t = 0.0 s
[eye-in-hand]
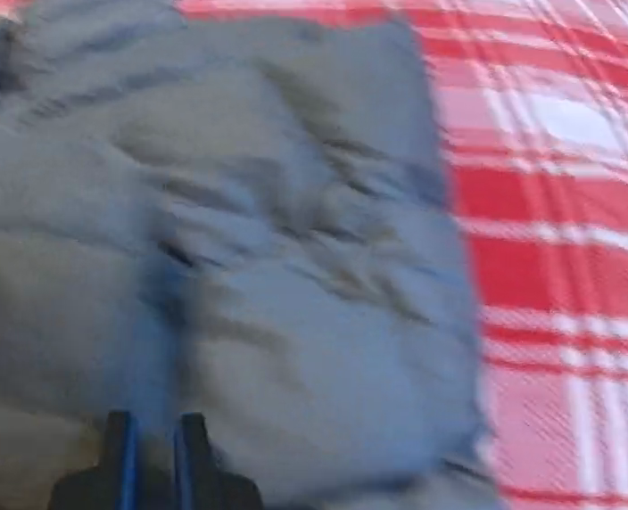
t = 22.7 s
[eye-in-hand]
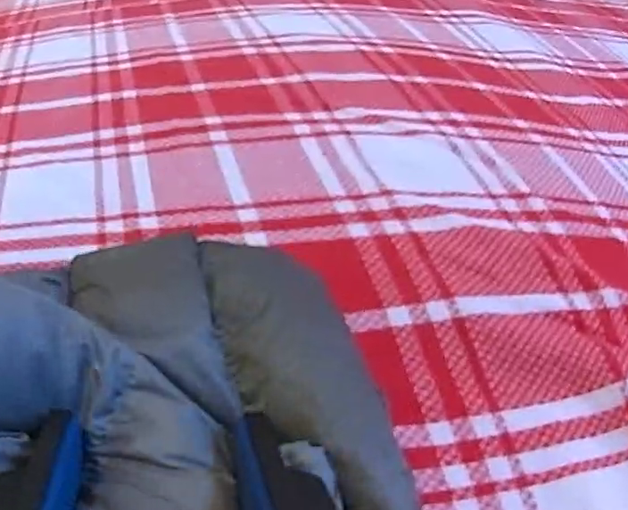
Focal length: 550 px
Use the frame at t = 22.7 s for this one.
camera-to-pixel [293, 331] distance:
12 cm
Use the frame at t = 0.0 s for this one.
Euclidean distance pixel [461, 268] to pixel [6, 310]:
14 cm
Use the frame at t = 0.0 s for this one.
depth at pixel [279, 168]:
19 cm
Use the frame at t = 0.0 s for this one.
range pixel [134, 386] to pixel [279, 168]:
10 cm
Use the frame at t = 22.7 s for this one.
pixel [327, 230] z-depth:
20 cm
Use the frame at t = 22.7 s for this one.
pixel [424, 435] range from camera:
15 cm
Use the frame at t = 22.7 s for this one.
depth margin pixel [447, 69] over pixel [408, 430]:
17 cm
